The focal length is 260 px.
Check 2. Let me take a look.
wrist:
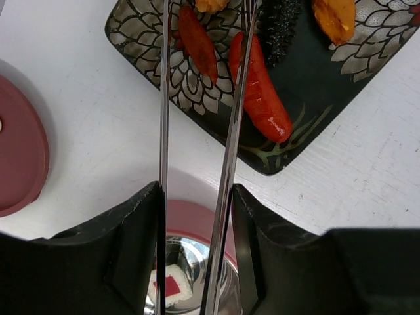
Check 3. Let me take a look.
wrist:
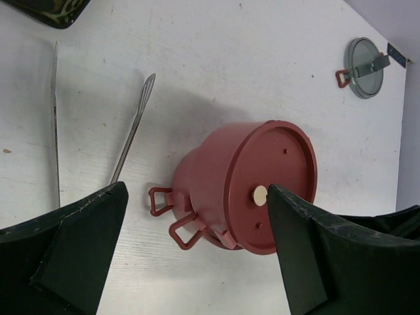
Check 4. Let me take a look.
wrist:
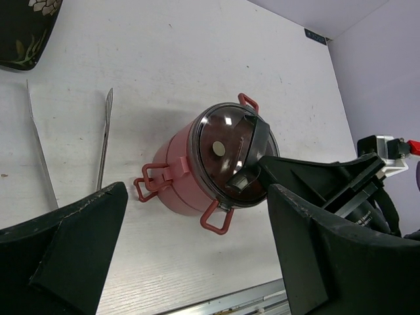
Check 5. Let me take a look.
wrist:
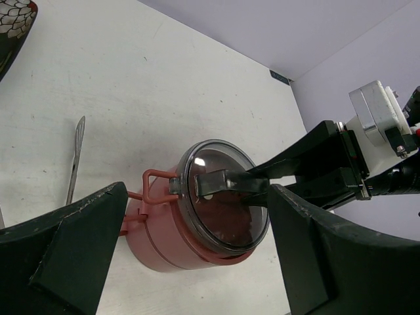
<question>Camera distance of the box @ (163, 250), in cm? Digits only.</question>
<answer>30.8</answer>
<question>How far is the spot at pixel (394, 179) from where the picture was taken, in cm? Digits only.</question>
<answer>26.5</answer>
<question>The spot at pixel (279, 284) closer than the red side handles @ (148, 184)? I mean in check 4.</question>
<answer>Nope</answer>
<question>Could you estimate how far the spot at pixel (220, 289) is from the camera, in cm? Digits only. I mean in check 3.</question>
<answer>40.7</answer>
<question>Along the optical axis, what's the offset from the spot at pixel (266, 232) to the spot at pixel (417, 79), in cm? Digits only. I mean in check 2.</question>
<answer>15.9</answer>
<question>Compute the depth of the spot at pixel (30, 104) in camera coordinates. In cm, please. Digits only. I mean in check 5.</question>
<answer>35.9</answer>
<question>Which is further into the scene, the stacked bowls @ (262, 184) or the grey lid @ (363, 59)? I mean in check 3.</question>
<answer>grey lid</answer>
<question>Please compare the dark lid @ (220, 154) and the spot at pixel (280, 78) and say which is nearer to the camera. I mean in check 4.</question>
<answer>dark lid @ (220, 154)</answer>
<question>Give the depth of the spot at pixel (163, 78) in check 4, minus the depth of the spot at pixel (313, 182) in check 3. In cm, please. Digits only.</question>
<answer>17.5</answer>
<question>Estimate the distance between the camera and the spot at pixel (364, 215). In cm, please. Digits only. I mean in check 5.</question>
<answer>75.4</answer>
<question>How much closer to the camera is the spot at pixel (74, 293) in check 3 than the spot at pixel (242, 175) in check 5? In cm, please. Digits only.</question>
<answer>19.3</answer>
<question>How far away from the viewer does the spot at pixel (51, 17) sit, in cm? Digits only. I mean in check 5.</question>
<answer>43.1</answer>
